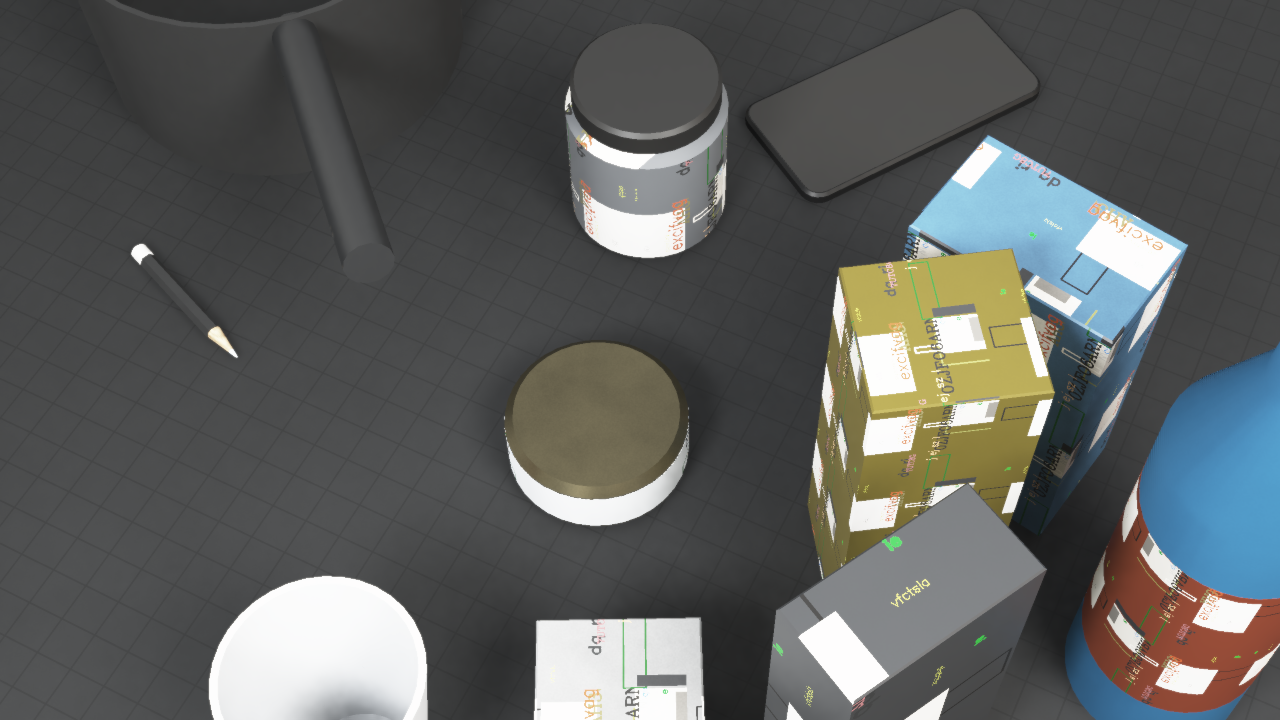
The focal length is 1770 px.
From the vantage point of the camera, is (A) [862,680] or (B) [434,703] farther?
(B) [434,703]

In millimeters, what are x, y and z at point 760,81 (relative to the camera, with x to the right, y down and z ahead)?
(66, -151, 965)

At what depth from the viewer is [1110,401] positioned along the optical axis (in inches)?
30.08

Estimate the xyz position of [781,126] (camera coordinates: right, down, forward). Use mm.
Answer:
(75, -123, 937)

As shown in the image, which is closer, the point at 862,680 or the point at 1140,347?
the point at 862,680

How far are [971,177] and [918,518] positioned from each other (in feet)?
0.570

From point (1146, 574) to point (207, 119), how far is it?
514 mm

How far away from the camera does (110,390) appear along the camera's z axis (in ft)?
2.841

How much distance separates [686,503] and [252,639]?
22.4cm

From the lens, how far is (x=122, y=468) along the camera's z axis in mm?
843

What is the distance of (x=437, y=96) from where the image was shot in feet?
3.153

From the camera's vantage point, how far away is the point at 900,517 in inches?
27.66

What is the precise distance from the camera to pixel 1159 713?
0.731 metres

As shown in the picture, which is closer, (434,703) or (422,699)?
(422,699)

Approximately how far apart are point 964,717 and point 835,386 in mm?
138

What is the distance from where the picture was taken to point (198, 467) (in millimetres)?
842

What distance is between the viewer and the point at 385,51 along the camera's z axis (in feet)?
2.930
